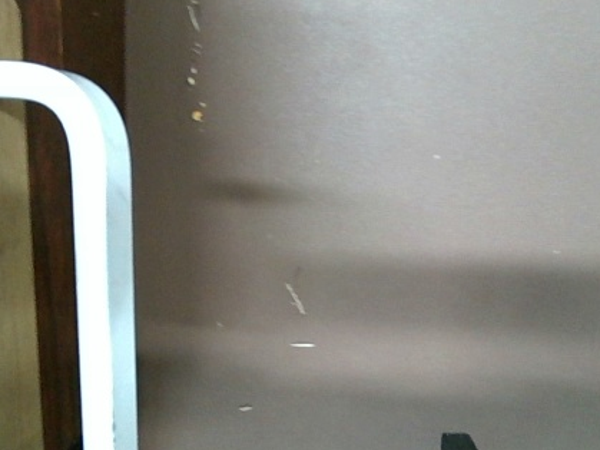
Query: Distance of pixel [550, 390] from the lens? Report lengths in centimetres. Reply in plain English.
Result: 25.8 centimetres from the camera.
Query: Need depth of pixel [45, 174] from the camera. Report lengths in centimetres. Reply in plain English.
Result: It's roughly 15.9 centimetres from the lens.
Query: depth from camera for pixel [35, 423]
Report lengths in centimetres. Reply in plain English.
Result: That's 15.7 centimetres.
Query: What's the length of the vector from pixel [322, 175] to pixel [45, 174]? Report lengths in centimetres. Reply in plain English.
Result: My estimate is 13.5 centimetres.
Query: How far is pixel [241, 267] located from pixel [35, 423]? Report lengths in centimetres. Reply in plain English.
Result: Close to 13.5 centimetres.
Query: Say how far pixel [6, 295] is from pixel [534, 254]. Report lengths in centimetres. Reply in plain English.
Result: ~21.2 centimetres
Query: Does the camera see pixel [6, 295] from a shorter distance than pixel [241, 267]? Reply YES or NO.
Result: YES
